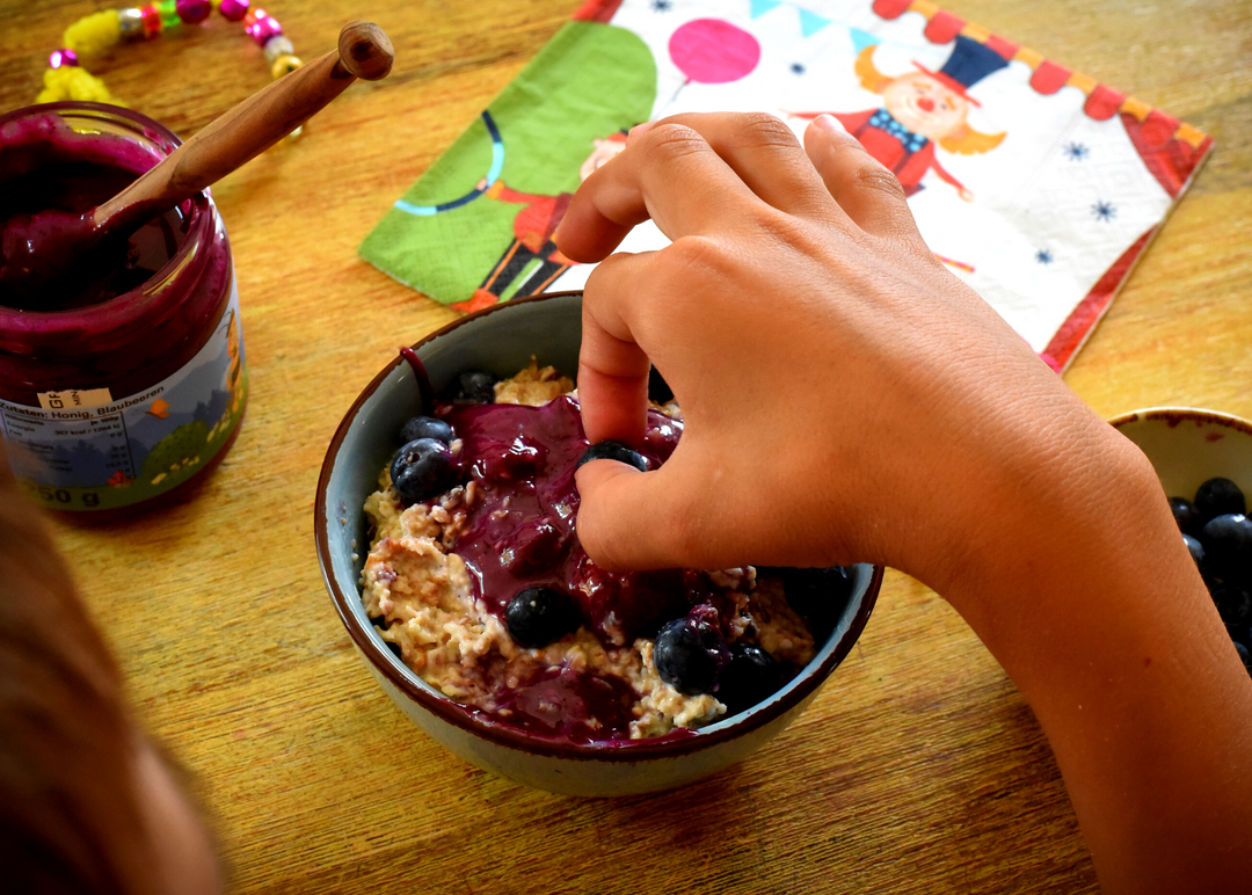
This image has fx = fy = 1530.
Of point (34,587) and the ceramic bowl seen at (450,719), the one sitting further away is the ceramic bowl seen at (450,719).
In this image, the depth of point (263,501) is roughly 408 mm.
The distance from the camera to point (1230,568) comes out to 388 mm.
The distance between the lens and point (194,427) is 391 mm.
The distance separating point (1230,568) and the ceramic bowl seen at (450,719) is roughly 204 mm.
Measured in 3D, the distance from point (34,587) to point (263,501) is 187 mm.
